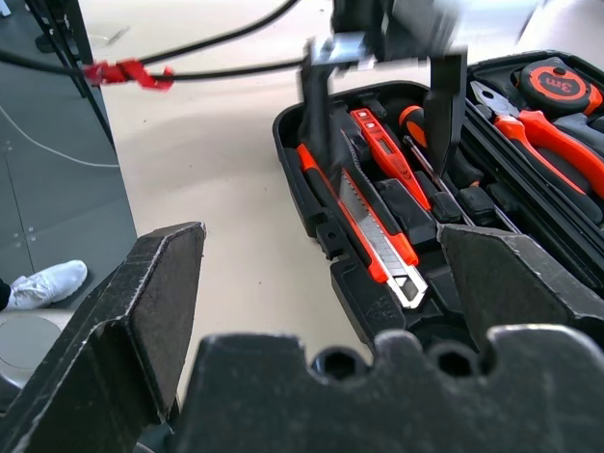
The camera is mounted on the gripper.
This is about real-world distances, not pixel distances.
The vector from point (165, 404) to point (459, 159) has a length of 24.8 cm.
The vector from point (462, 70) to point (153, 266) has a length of 20.9 cm.
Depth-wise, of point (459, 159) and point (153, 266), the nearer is point (153, 266).
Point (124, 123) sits 31.1 cm from the camera.
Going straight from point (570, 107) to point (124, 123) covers 34.9 cm.
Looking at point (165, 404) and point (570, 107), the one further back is point (570, 107).
